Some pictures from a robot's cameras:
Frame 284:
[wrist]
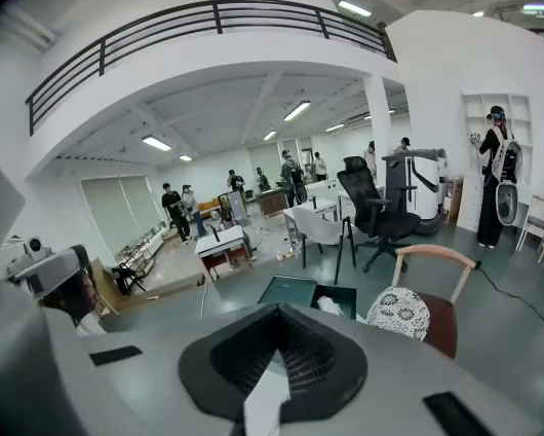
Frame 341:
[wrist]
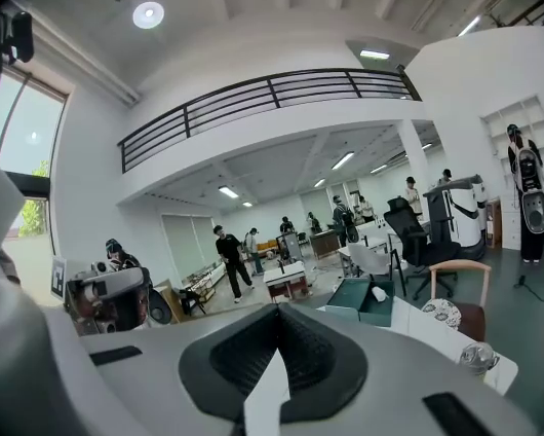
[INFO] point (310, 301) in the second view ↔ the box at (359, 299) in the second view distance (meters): 1.69
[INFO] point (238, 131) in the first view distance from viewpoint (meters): 4.45
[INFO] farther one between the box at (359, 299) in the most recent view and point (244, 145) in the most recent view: point (244, 145) in the most recent view
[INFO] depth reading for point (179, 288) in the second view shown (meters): 3.15
